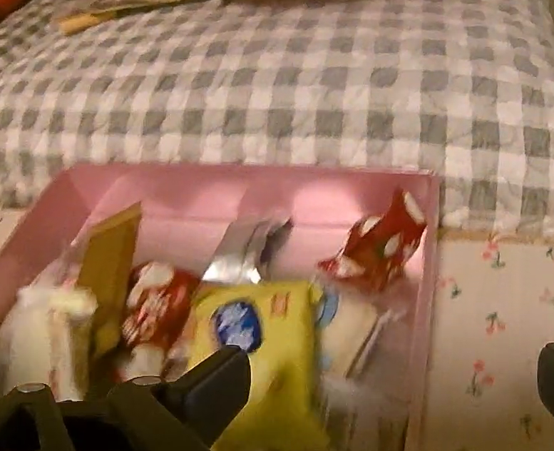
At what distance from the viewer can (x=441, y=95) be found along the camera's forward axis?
0.956 ft

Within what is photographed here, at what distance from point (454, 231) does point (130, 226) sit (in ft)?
0.611

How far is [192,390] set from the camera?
4.02 inches

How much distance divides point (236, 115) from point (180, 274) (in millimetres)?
112

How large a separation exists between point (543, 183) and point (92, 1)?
1.459 feet

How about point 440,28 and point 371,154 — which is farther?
point 440,28

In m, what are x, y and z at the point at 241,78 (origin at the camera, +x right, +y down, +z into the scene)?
(-0.026, -0.095, 0.339)

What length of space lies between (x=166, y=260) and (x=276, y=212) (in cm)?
7.4

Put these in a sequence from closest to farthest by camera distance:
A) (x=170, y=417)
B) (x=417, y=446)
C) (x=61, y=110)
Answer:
(x=170, y=417) → (x=417, y=446) → (x=61, y=110)

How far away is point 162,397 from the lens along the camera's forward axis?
0.321 feet

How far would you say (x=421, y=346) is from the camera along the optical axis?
22.3cm

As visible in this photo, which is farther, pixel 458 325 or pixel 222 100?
pixel 222 100

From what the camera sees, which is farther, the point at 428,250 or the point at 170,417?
the point at 428,250

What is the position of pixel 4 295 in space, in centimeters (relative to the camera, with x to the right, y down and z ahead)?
(-17.0, 4.2, 29.6)

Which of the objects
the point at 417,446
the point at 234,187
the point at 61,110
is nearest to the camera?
the point at 417,446

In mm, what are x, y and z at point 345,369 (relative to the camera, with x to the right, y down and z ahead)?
(28, 61, 220)

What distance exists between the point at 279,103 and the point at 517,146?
14.4 centimetres

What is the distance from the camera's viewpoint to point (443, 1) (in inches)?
14.85

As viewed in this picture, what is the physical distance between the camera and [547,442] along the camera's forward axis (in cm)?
19.4

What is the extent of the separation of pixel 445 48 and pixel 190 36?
199 millimetres

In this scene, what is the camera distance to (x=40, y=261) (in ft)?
1.070

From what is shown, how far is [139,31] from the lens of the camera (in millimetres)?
438

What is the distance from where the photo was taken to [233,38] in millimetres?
376
